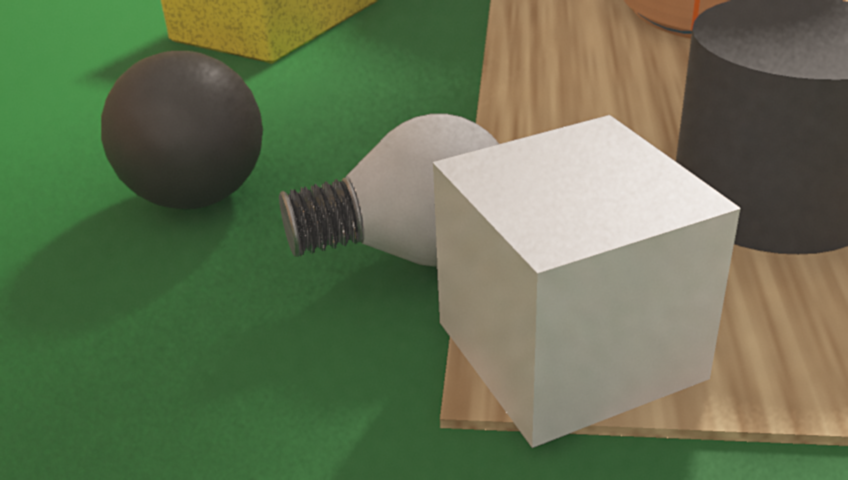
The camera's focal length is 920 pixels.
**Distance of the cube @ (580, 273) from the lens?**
0.167 m

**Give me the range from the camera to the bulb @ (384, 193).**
0.218 m

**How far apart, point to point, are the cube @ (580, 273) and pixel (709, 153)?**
0.087 m

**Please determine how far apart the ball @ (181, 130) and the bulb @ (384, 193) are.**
0.063 m

